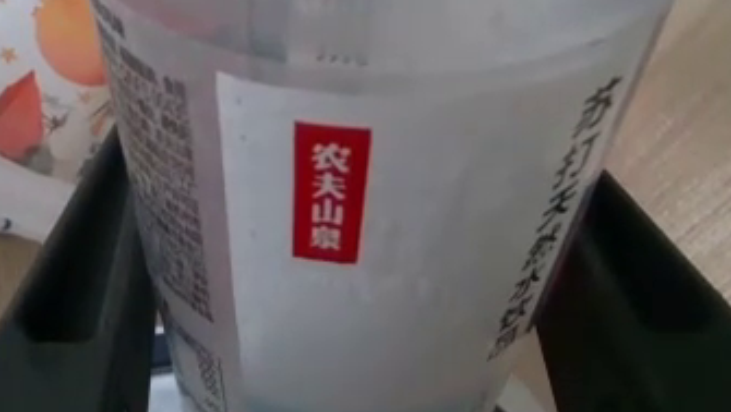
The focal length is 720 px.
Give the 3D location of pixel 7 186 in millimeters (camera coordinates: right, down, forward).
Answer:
(-112, -6, 210)

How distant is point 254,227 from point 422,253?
0.016 meters

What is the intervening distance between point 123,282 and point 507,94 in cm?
5.5

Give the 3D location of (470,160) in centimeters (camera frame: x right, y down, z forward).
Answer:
(0.9, -0.4, 6.2)

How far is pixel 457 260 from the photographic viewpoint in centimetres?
7.3

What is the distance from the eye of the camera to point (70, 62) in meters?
0.233

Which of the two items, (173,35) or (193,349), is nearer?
(173,35)

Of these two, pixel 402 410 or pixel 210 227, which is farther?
pixel 402 410

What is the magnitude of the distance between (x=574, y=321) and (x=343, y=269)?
0.041m

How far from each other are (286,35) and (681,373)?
0.057 metres

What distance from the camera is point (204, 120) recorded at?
0.060m

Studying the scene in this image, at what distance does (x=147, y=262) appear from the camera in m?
0.093

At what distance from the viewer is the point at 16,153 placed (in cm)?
25.6

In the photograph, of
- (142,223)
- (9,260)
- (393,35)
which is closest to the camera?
(393,35)

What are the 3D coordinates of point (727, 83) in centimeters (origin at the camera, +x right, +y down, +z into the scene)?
(17.7, -6.1, 37.5)

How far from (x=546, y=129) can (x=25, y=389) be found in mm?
60

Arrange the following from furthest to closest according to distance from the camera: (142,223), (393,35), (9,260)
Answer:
(9,260), (142,223), (393,35)

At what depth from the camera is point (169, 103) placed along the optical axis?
61mm

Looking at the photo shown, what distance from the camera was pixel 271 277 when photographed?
73 millimetres

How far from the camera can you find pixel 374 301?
0.248 feet

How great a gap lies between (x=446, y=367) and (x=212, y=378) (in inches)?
1.25

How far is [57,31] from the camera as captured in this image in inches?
8.73

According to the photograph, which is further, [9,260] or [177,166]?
[9,260]
